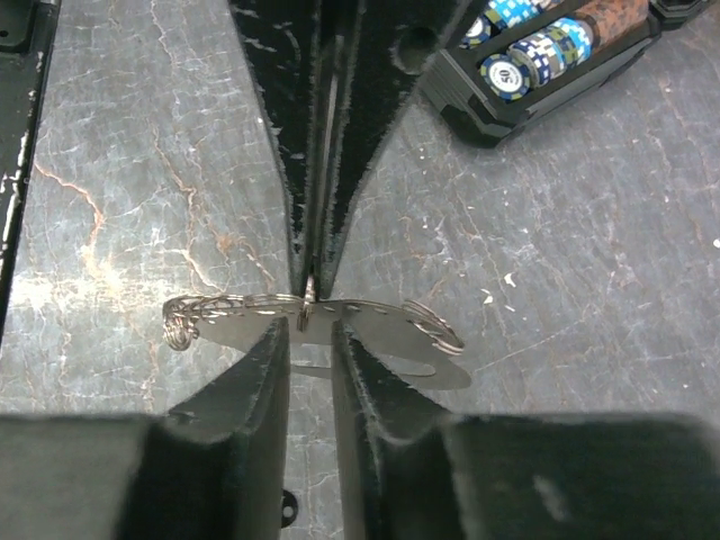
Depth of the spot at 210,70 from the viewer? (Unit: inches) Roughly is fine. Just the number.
15
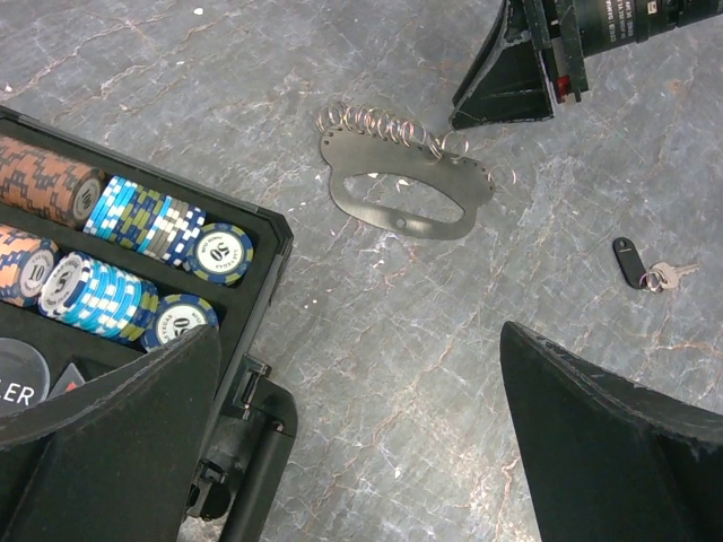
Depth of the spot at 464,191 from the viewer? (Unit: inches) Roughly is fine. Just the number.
16
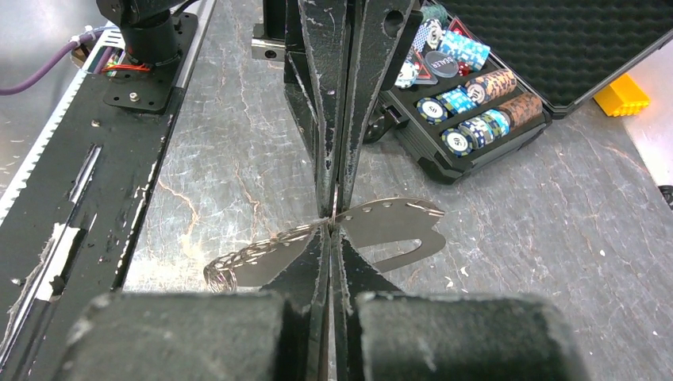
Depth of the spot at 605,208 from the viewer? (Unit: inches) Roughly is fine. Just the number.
19
